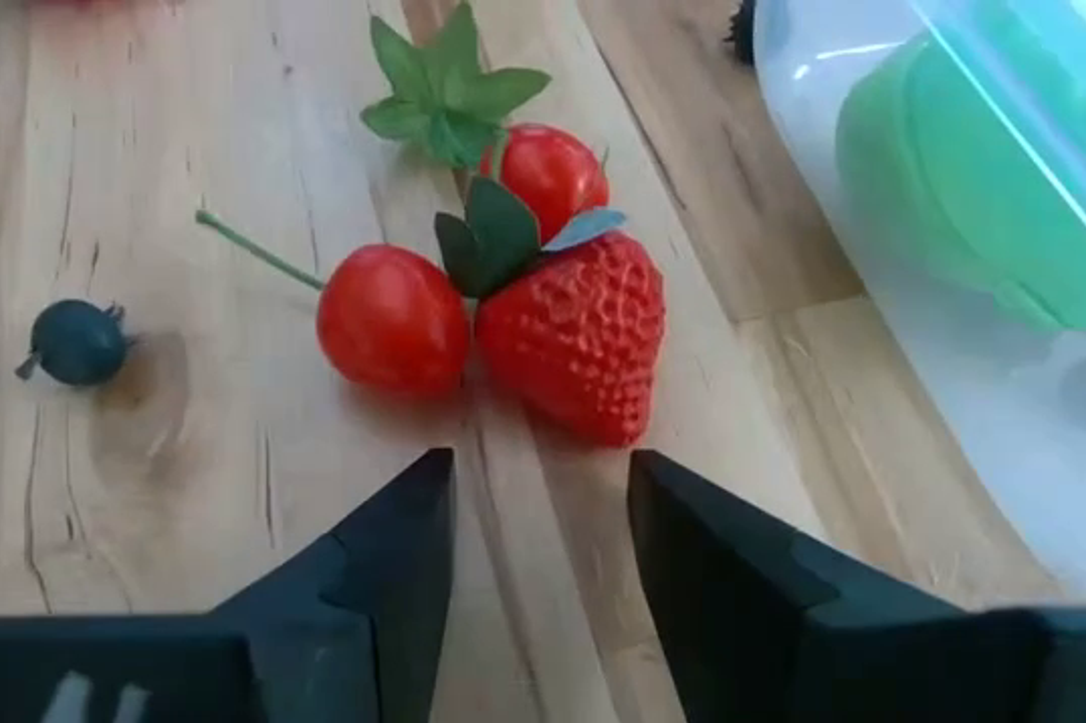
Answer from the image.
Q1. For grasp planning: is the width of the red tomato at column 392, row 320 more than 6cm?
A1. no

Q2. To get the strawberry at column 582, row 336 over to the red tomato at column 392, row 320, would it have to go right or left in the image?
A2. left

